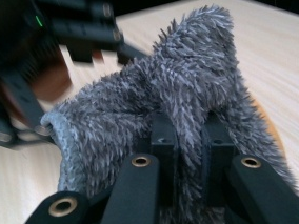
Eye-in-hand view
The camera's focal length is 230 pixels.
Query: What's the distance to the grey furry cloth seen at x=184, y=87 from the camera position in cm? No need to be exact.
Result: 9 cm
Query: i need the depth for the point at x=207, y=35
Measure in cm. No need to be exact.
Result: 9 cm
Query: What's the z-distance of the point at x=252, y=116 from the camera in cm? No need to be exact.
Result: 10 cm
Query: Looking at this photo, what's the depth of the point at x=279, y=193 in cm? No need to be exact.
Result: 5 cm
Query: Need the farther of the point at x=118, y=96 and the point at x=149, y=37 from the camera.
Result: the point at x=149, y=37
Query: If you measured straight from the grey furry cloth seen at x=184, y=87 to the point at x=252, y=116 with a ruler, what would you get in cm? No need to be exact.
Result: 4 cm
Query: Camera-to-point at x=155, y=112 range in cm? No need to be exact.
Result: 10 cm
